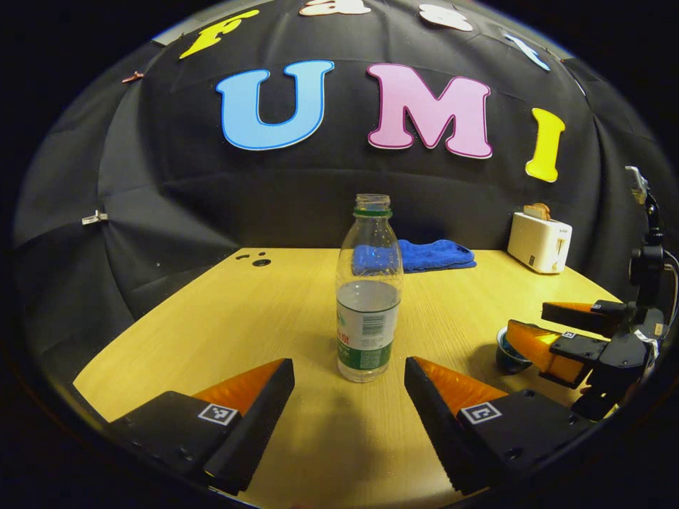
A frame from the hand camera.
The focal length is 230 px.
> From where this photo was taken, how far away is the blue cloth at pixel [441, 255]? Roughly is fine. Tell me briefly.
The blue cloth at pixel [441, 255] sits 22 in from the camera.
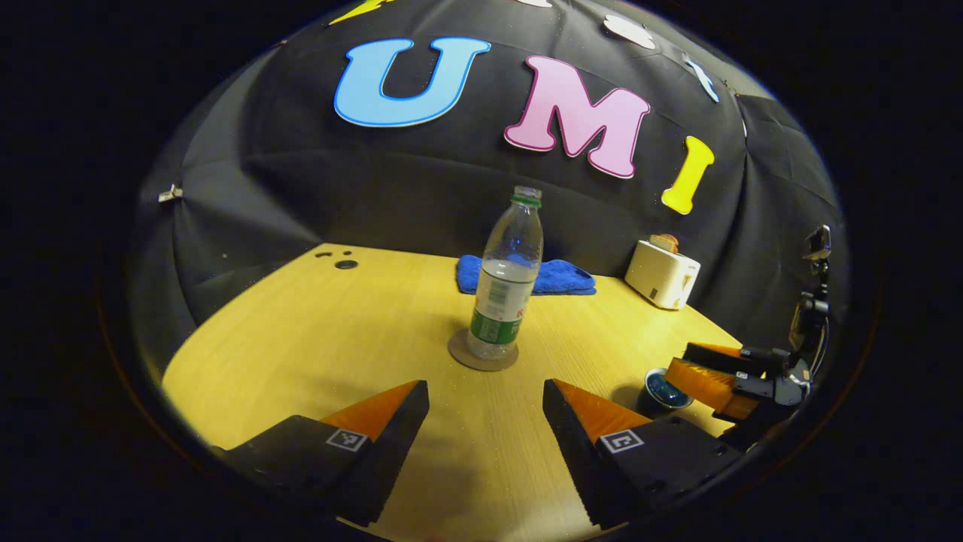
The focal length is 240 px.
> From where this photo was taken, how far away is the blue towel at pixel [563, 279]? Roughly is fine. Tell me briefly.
The blue towel at pixel [563, 279] sits 23 in from the camera.
